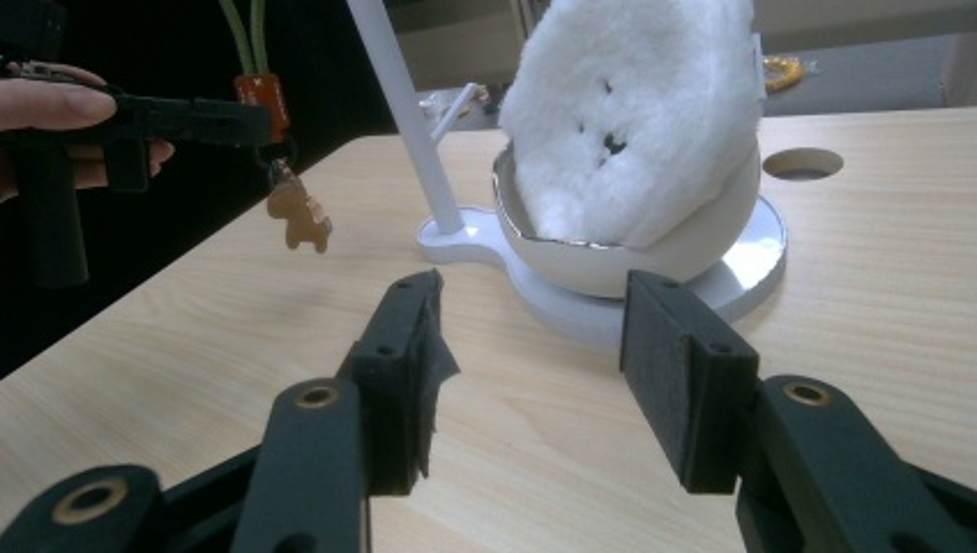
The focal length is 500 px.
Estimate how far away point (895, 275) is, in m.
0.256
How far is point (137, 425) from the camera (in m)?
0.327
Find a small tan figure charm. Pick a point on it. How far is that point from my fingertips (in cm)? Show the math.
Where the fingertips would meet: at (527, 305), depth ≈ 11.2 cm
Small tan figure charm: at (300, 220), depth ≈ 33.1 cm
Forward = object depth − fingertip depth = 33.1 − 11.2 = 21.9 cm
Right of the fingertips ≈ -13.2 cm
Down from the fingertips ≈ -4.4 cm
Total distance = √(forward² + right² + down²) = √(21.9² + (-13.2)² + (-4.4)²) = 25.9 cm
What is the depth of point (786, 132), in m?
0.400
